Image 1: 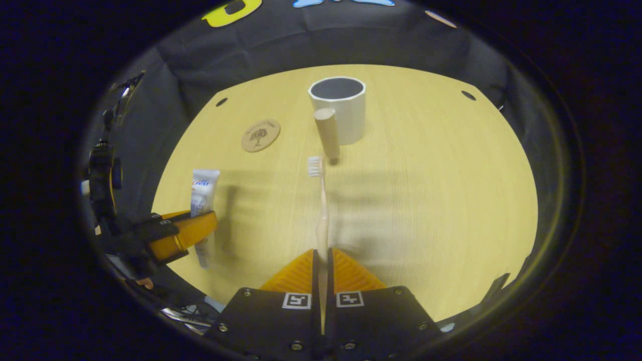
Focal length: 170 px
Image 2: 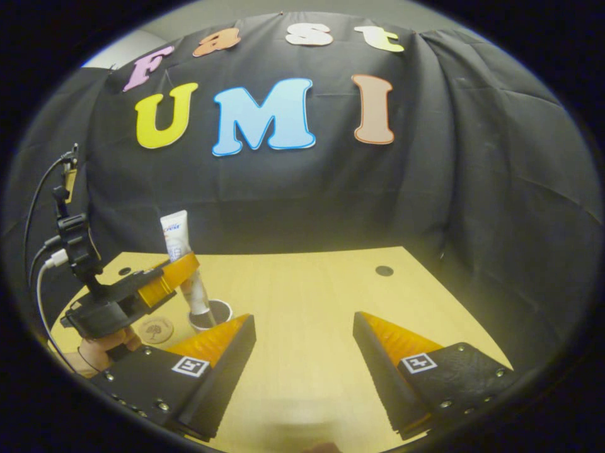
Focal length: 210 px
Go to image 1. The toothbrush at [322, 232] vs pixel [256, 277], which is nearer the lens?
The toothbrush at [322, 232]
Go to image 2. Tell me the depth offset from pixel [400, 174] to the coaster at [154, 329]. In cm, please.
-33.3 cm
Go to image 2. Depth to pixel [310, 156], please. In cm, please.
60.3 cm
